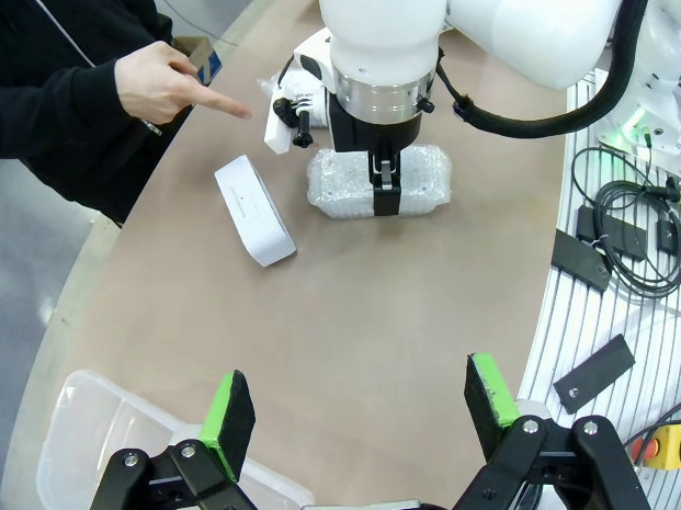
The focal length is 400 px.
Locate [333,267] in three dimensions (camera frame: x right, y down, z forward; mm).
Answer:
(-8, 15, 492)

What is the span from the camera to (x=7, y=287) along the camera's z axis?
5.148 feet

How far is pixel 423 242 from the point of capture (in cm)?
48.8

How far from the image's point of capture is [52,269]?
5.228 feet

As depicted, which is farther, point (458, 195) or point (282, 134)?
point (458, 195)

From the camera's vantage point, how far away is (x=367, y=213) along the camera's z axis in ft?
1.63

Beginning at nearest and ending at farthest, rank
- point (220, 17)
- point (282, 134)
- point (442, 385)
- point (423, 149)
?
1. point (282, 134)
2. point (442, 385)
3. point (423, 149)
4. point (220, 17)

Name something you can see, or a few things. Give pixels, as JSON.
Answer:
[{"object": "clear tub", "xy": [97, 432]}]

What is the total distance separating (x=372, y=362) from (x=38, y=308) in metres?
1.86

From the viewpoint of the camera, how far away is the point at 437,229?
0.49 meters

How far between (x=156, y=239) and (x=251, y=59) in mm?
366

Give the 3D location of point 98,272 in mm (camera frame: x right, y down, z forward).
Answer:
(-1113, 77, 1592)

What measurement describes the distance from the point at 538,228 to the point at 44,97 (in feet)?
2.19

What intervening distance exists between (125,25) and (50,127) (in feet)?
0.85

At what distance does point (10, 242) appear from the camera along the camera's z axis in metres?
1.66

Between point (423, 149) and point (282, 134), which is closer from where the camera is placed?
point (282, 134)

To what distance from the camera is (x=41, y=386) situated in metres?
1.42

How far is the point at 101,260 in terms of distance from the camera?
161.2cm
